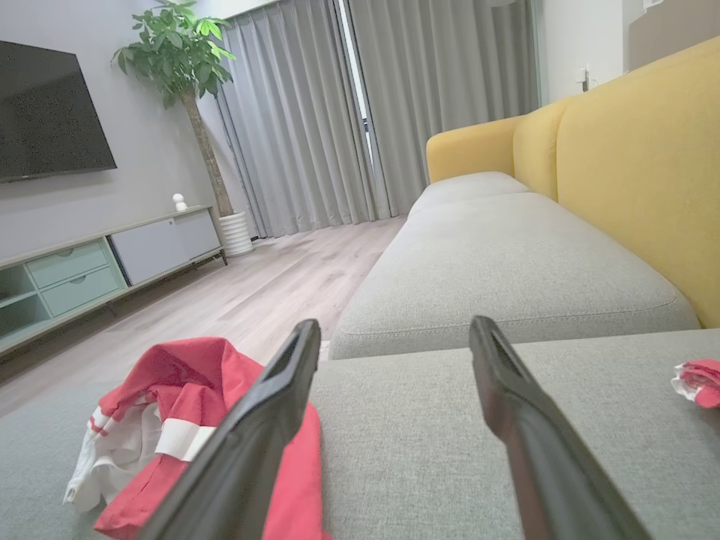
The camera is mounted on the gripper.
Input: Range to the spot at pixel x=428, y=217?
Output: 125 centimetres.
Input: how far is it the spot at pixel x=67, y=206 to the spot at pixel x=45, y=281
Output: 71 centimetres.
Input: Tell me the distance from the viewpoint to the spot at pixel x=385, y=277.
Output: 75 centimetres.
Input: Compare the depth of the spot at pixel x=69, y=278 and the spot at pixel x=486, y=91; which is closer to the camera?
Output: The spot at pixel x=69, y=278.
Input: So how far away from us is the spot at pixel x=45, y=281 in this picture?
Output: 183 centimetres.
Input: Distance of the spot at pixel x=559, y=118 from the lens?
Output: 134 centimetres.
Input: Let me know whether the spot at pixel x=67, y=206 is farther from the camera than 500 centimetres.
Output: No.
